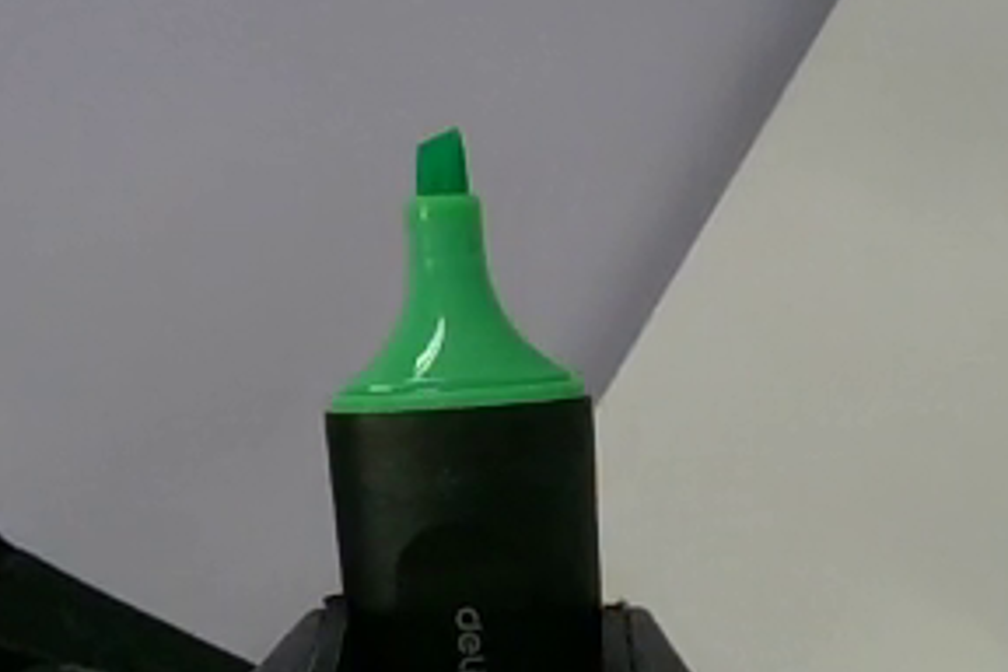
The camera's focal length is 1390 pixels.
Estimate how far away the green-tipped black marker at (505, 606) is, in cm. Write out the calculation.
Physical span ≈ 2.5 cm
Edge pixels: (351, 620), (598, 598)
Span in pixels = sqrt((598 - 351)^2 + (620 - 598)^2) = 248 px
Distance = focal length * physical span / span in pixels = 1390 * 2.5 / 248 = 14.0 cm
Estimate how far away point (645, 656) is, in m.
0.126
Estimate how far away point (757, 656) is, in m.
0.473
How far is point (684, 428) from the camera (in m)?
0.562
